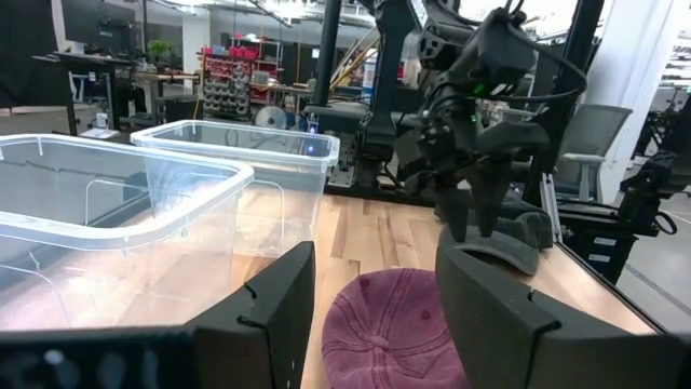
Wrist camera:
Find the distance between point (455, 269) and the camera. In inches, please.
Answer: Close to 3.6 in.
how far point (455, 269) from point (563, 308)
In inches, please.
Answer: Looks like 1.1 in.
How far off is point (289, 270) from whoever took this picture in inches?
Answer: The depth is 3.2 in.
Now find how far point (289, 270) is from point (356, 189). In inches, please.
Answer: Roughly 28.1 in in a straight line.
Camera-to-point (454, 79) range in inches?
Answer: That's 15.3 in.
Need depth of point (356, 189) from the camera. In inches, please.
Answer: It's 31.3 in away.
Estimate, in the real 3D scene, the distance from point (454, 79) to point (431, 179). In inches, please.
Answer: About 4.6 in, straight-line.
